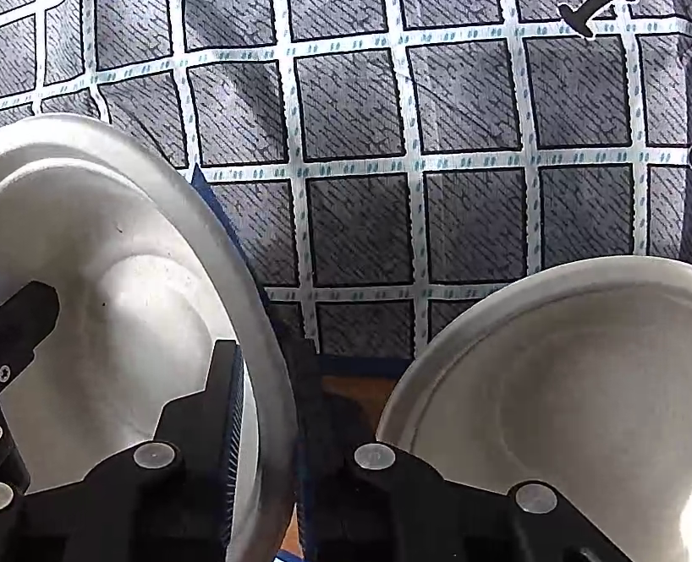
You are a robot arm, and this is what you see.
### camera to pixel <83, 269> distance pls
The depth is 15.9 cm.

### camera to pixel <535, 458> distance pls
The depth is 17.8 cm.

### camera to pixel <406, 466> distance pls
The depth is 8.1 cm.

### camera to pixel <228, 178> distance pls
The depth is 18.9 cm.

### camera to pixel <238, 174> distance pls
The depth is 18.8 cm.

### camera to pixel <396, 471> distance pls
The depth is 8.0 cm.

